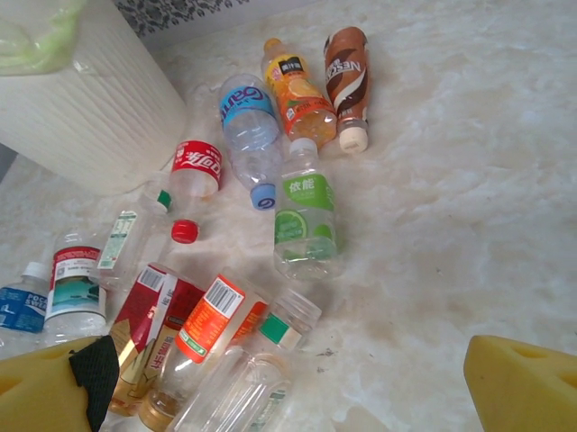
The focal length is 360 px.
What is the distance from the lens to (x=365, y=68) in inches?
16.62

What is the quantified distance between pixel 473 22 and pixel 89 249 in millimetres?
574

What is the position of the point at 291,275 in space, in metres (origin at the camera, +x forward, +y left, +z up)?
(0.352, -0.003, -0.056)

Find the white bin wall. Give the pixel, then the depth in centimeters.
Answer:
(100, 108), 43.1 centimeters

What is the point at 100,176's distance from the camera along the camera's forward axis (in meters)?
0.506

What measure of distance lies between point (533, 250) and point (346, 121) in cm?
22.6

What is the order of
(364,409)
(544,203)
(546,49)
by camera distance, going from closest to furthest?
(364,409) < (544,203) < (546,49)

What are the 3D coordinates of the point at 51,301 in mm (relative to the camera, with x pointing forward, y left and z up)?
(401, 271, -94)

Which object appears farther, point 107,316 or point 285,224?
point 107,316

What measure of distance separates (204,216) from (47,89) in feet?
0.728

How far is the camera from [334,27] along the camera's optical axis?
553 millimetres

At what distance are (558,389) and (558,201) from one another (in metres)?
0.322

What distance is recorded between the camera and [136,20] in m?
0.684

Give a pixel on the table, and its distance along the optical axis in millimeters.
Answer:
[288, 396], 322 millimeters

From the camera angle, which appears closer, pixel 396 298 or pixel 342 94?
pixel 396 298

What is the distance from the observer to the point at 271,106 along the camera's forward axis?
45.8 cm

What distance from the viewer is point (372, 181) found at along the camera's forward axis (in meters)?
0.398

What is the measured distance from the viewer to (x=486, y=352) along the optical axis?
0.084m

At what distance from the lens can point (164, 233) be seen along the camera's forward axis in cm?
47.5
